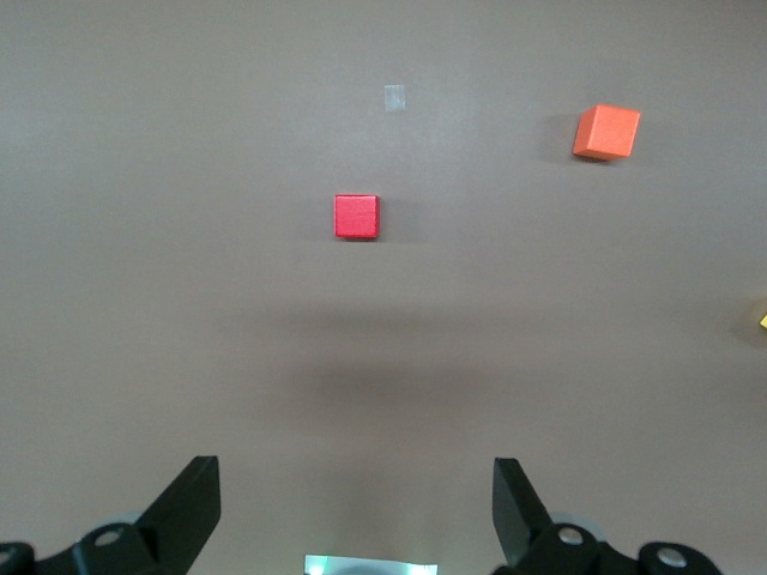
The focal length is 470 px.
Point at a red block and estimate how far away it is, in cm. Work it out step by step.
Position in the image: (357, 210)
Edges: (334, 216), (379, 216)
Size in the image = 379 - 334 = 45 px
Real size ≈ 5.1 cm
Depth = focal length × real size / size in the image = 470 × 5.1 / 45 = 53.3 cm
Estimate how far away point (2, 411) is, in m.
0.66
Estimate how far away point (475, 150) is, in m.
0.56
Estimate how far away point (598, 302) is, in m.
0.59
